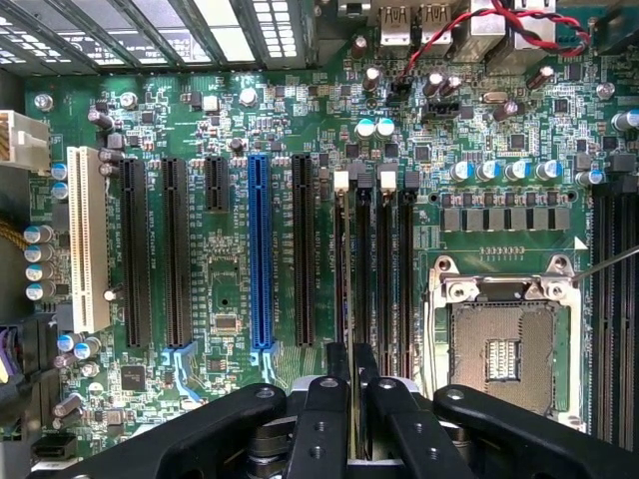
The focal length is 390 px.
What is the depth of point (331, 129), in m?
0.19
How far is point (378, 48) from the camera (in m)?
0.18
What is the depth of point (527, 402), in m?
0.19
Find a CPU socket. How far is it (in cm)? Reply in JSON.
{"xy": [504, 349], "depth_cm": 19.0}
